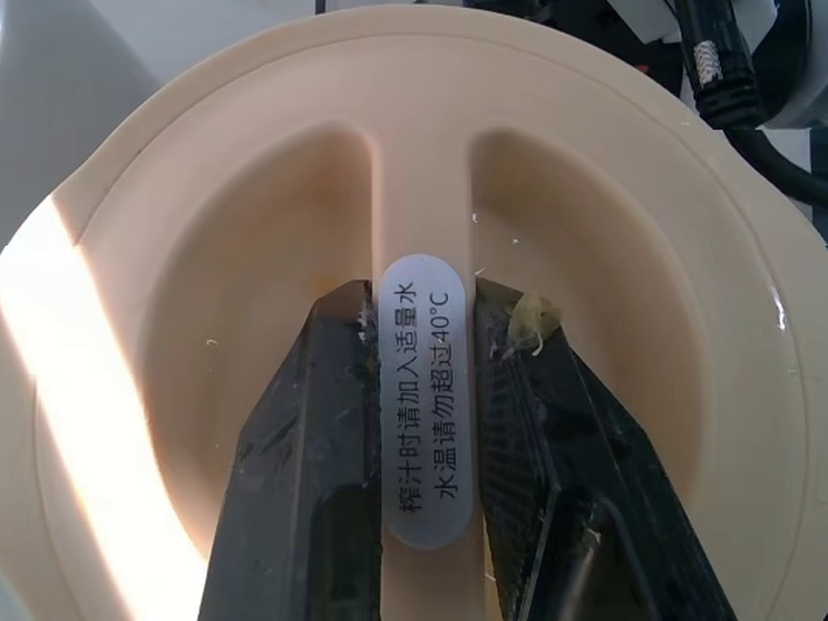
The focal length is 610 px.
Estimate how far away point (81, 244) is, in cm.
9.8
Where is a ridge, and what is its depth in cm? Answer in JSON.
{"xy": [416, 206], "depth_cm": 9.8}
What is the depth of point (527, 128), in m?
0.11
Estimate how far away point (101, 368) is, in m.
0.09
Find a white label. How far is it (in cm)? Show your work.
Pixel: (422, 390)
Opposite edges: (422, 253), (431, 547)
Span in the image = √((431 − 422)² + (547 − 253)²) = 294 px
Physical span ≈ 4.1 cm
Distance from the camera = focal length × physical span / span in the image = 610 × 4.1 / 294 = 8.5 cm
